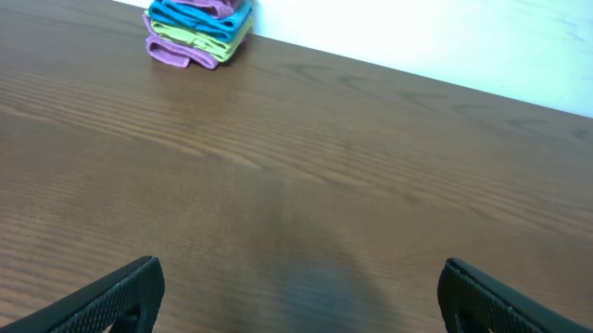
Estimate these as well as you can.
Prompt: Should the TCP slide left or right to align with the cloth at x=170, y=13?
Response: left

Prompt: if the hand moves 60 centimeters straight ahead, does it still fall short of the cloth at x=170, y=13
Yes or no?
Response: no

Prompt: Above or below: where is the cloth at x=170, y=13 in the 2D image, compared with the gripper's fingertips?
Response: above

